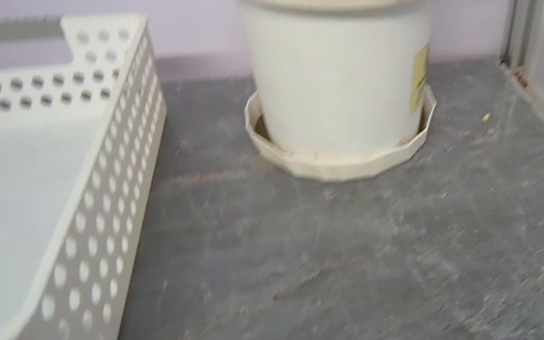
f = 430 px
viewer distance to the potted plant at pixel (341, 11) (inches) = 9.4
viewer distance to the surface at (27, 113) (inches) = 16.3
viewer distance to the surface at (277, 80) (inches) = 11.8
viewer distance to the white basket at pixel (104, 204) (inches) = 10.2
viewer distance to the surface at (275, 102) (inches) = 12.5
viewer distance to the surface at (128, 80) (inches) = 12.4
